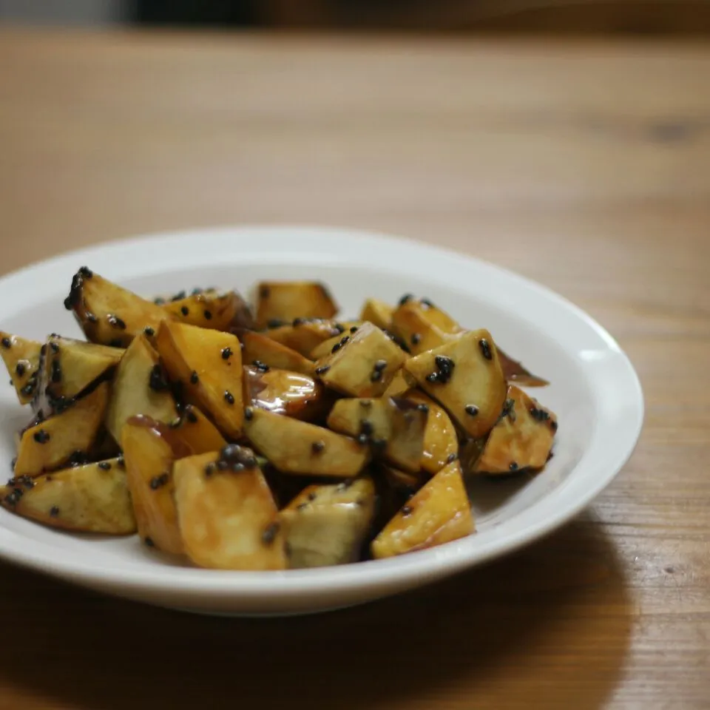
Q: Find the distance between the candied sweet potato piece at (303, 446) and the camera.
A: Maybe 43.7 centimetres.
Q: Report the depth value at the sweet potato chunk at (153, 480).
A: Roughly 41.9 centimetres from the viewpoint.
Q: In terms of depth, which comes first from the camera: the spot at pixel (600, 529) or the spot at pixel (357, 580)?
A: Looks like the spot at pixel (357, 580).
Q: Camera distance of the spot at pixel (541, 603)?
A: 43.8 centimetres.
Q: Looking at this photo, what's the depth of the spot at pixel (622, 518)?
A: About 48.1 centimetres.
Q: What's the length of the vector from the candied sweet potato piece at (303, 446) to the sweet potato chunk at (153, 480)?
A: ~4.6 centimetres
